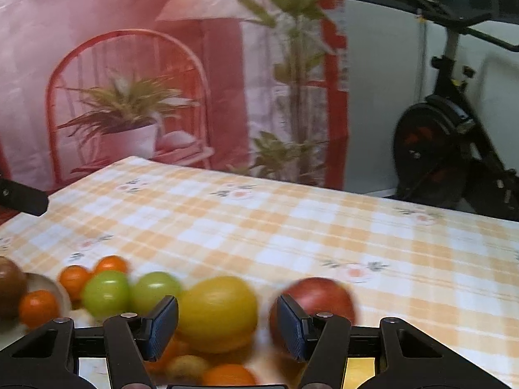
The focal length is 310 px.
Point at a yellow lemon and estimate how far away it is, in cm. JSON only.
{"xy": [219, 318], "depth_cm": 19.7}
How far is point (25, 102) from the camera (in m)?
0.554
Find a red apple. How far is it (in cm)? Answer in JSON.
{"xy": [320, 300], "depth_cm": 18.4}
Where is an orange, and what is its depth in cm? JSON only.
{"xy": [39, 308], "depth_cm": 22.6}
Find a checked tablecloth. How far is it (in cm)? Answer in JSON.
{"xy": [324, 229], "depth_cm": 35.6}
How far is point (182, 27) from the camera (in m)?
0.630
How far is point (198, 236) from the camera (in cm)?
36.5
